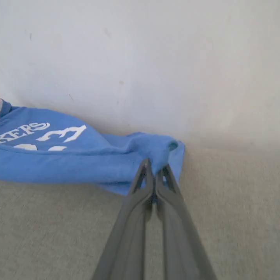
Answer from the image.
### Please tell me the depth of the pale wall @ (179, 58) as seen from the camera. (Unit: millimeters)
297 millimeters, roughly.

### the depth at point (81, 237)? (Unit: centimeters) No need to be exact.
Depth: 22 centimeters.

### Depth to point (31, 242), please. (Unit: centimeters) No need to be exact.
22 centimeters from the camera.

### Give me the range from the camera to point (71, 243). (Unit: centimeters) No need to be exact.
21 centimeters or so.

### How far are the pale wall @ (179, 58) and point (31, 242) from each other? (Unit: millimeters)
approx 314 millimeters

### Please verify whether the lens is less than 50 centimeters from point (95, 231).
yes

